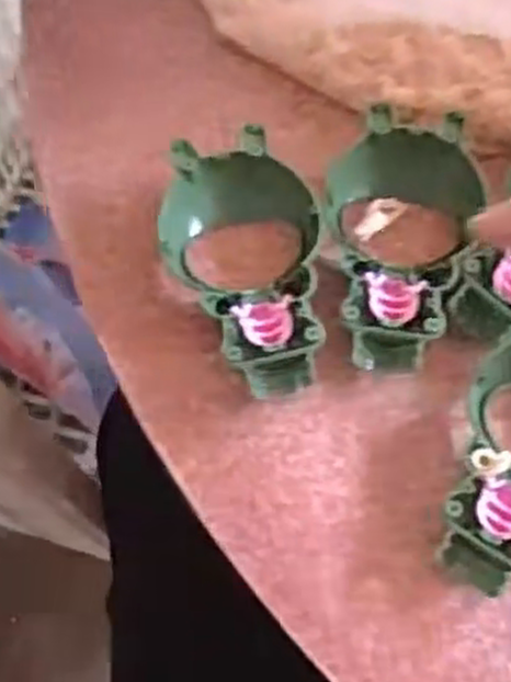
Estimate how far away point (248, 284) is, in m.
0.309
